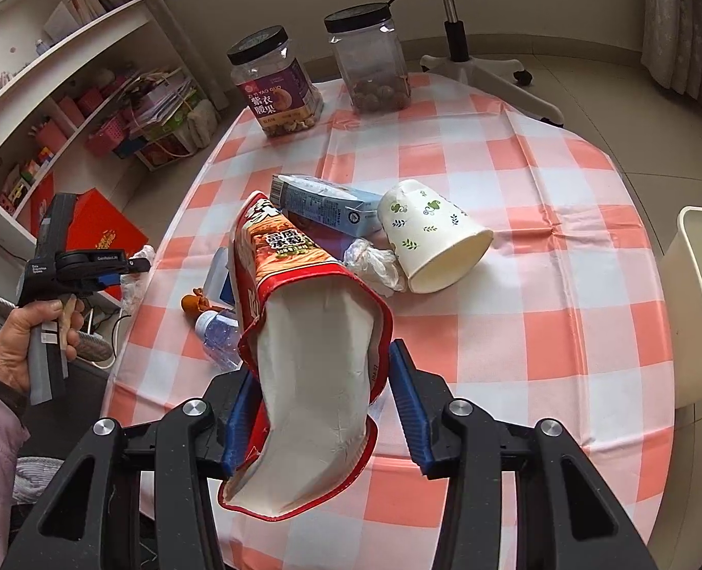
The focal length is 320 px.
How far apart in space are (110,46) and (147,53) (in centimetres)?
33.1

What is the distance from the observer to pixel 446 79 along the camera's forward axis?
0.440m

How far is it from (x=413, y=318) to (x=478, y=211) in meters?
0.130

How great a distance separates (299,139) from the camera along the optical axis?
0.447m

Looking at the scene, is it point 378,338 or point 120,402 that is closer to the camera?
point 378,338

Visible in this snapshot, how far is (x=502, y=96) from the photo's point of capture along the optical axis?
646mm

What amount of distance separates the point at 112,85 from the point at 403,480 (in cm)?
154.3

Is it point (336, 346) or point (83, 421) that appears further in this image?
point (83, 421)

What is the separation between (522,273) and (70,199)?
0.464m

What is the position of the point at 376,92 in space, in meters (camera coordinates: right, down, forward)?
(0.041, -0.284, 0.406)

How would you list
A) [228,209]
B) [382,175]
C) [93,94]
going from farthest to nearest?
[93,94] > [228,209] > [382,175]

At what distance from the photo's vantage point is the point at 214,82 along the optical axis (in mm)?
1091

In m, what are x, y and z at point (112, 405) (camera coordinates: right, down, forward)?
(-0.303, 0.162, 0.300)

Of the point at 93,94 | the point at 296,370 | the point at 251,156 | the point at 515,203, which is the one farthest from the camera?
the point at 93,94

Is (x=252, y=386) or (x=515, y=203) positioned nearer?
(x=252, y=386)

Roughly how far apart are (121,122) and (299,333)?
1454 mm

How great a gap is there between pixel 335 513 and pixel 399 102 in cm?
49.9

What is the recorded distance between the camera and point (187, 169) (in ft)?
3.657

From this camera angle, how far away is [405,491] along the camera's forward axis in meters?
0.192

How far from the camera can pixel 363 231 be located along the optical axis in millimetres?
280

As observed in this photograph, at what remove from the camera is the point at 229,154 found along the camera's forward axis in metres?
0.496

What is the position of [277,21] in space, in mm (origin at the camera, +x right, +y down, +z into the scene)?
(-279, -1073, 926)

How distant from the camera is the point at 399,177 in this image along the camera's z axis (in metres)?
0.345
